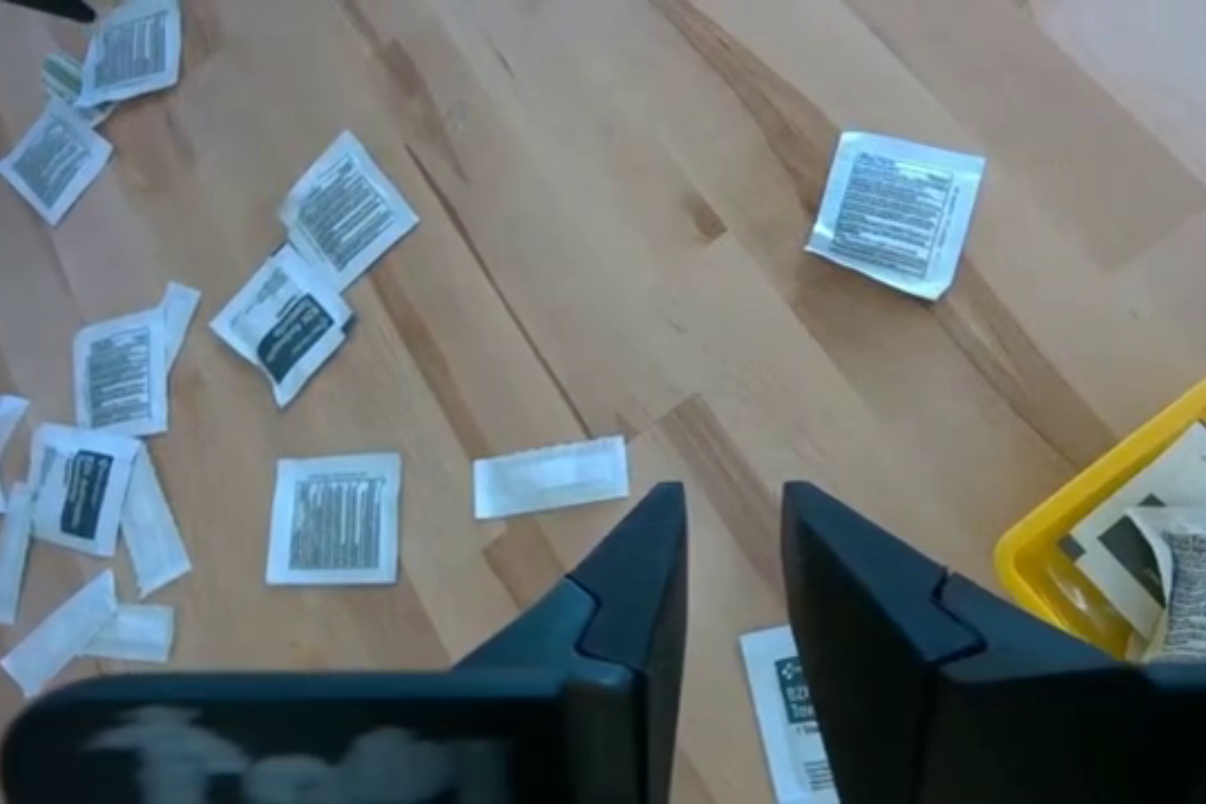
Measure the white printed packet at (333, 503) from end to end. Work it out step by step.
True size ≈ 5.0 cm
Endpoints: (333, 456), (333, 584)
Apparent size = 584 - 456 = 128 px
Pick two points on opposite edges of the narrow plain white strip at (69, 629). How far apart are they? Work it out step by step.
True size ≈ 5.8 cm
Endpoints: (14, 680), (113, 590)
Apparent size = √((113 - 14)² + (680 - 590)²) = 134 px
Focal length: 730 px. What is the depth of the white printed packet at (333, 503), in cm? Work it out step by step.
Distance from the camera = focal length × true size / apparent size = 730 × 5.0 / 128 = 28.5 cm
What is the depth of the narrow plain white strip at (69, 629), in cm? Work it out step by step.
Distance from the camera = focal length × true size / apparent size = 730 × 5.8 / 134 = 31.6 cm
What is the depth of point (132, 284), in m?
0.335
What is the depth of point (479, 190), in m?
0.301
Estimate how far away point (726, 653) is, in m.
0.244
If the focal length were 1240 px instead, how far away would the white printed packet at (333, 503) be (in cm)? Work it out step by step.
Distance from the camera = focal length × true size / apparent size = 1240 × 5.0 / 128 = 48.4 cm
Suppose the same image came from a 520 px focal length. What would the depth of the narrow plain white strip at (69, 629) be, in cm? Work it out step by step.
Distance from the camera = focal length × true size / apparent size = 520 × 5.8 / 134 = 22.5 cm
